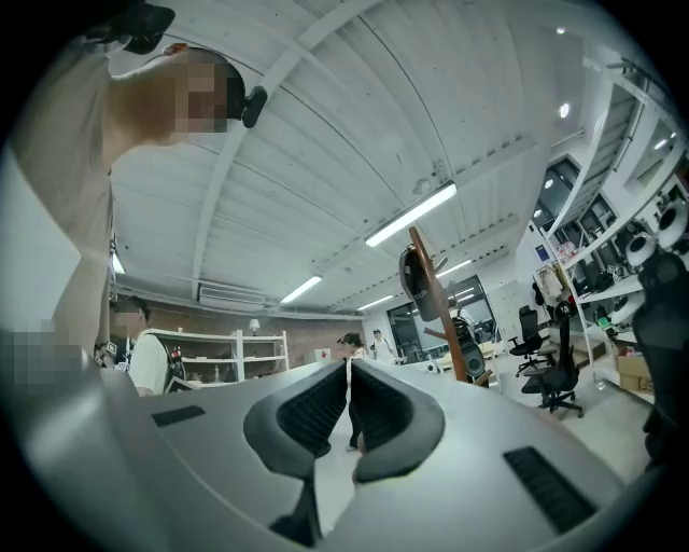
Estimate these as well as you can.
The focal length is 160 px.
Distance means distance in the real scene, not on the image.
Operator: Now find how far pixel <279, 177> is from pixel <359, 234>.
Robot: Roughly 1.364 metres.
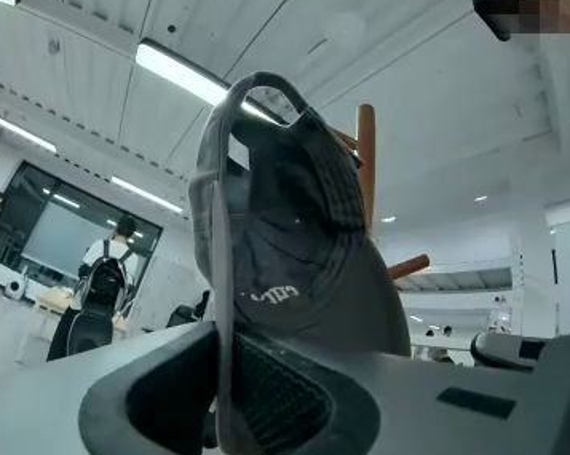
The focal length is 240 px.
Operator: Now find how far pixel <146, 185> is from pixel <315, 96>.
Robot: Roughly 3.201 metres.
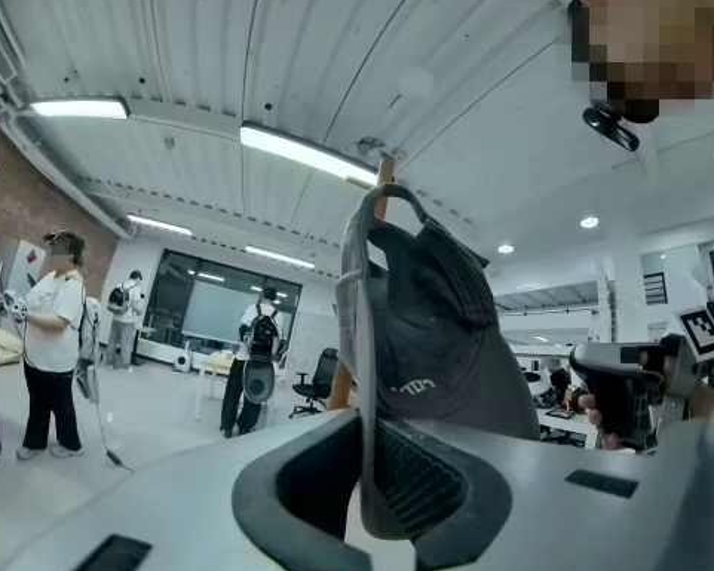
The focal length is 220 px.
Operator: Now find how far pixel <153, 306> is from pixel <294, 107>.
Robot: Roughly 5.297 metres.
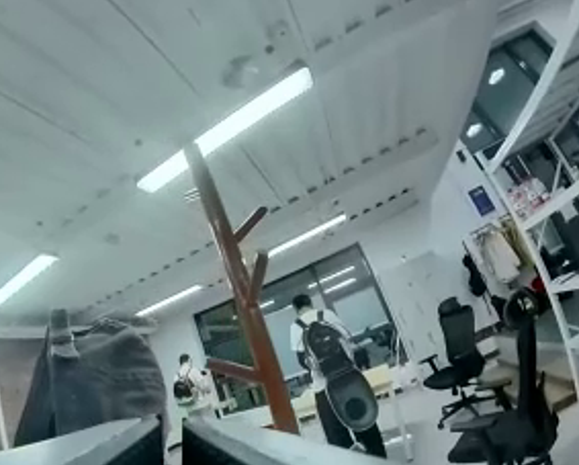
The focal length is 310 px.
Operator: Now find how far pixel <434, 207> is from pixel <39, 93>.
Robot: Roughly 5.546 metres.
